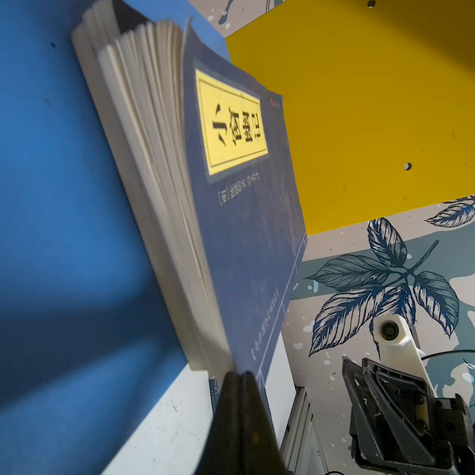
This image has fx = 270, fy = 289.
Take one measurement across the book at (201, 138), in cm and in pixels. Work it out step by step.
Real size ≈ 13.0 cm
Opposite edges: (160, 22), (274, 343)
Size in the image = sqrt((274 - 160)^2 + (343 - 22)^2) = 341 px
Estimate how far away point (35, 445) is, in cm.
6.4
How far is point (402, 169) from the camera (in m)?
0.235
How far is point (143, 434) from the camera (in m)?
0.249
